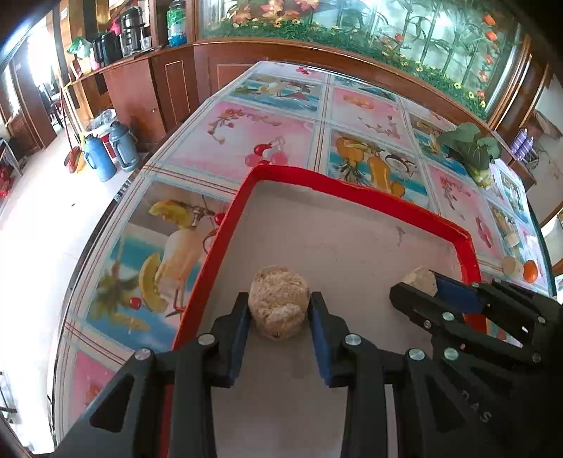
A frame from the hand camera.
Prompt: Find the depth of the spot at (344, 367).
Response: 67 mm

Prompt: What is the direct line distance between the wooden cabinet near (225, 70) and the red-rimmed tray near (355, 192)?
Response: 1165 mm

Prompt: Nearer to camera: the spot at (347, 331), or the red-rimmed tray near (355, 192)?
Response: the spot at (347, 331)

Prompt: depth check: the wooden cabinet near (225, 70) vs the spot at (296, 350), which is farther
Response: the wooden cabinet near (225, 70)

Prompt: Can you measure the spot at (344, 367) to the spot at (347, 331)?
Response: 19 mm

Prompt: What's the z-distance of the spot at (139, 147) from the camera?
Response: 1202 mm

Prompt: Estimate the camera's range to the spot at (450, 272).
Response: 145 mm

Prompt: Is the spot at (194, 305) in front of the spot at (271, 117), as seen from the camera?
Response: yep

